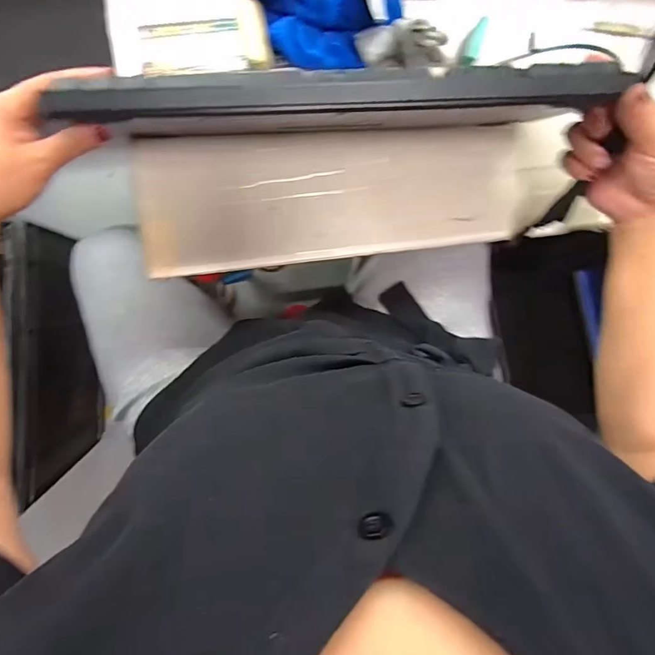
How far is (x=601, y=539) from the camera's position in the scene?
0.18 m

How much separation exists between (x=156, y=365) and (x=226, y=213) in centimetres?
21.2

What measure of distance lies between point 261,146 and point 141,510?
1.249 ft

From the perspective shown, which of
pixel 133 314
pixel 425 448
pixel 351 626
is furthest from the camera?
pixel 133 314

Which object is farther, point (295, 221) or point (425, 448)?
point (295, 221)

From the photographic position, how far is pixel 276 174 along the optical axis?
0.45m

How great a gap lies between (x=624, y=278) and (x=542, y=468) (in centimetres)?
26.5

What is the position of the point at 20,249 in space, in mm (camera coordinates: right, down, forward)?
(-554, -141, 689)

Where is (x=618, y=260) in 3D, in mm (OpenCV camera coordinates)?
(263, -63, 386)

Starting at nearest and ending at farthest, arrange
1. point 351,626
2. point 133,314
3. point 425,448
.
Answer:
point 351,626
point 425,448
point 133,314

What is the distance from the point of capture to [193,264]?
428 millimetres

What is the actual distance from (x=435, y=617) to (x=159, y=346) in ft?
1.48

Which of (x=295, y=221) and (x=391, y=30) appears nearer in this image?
(x=391, y=30)

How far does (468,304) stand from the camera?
509 mm

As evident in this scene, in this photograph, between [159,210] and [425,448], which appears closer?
[425,448]

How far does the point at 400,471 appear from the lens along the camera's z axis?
18.4 centimetres

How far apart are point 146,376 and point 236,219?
230mm

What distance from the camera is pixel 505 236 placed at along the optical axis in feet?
1.47

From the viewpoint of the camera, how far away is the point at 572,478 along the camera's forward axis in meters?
0.21

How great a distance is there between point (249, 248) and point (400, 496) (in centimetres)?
34.4

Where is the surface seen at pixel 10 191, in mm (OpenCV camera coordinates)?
(-234, -101, 278)

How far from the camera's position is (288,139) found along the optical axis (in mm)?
442

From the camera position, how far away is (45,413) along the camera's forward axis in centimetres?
75.5
